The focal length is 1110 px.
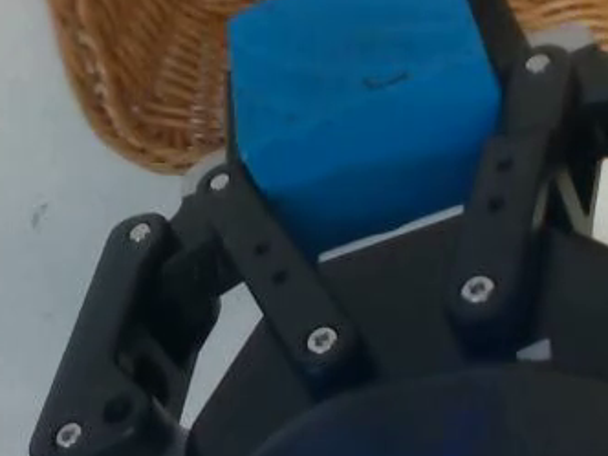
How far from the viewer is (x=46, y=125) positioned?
1.477 ft

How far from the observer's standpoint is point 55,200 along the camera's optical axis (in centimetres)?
48.0

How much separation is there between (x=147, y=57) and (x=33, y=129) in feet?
0.315

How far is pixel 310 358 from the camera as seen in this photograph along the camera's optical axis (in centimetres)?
13.7

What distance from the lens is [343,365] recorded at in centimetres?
13.6

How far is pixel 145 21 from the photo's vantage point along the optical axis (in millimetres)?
374

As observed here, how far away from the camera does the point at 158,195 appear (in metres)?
0.476

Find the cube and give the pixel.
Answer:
(365, 88)

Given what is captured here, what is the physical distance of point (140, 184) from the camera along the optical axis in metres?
0.472

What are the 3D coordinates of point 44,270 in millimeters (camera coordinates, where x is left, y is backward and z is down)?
(120, -511, 20)

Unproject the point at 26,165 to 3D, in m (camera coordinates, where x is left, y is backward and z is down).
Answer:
(0.117, -0.465, -0.026)

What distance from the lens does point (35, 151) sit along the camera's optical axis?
1.508ft
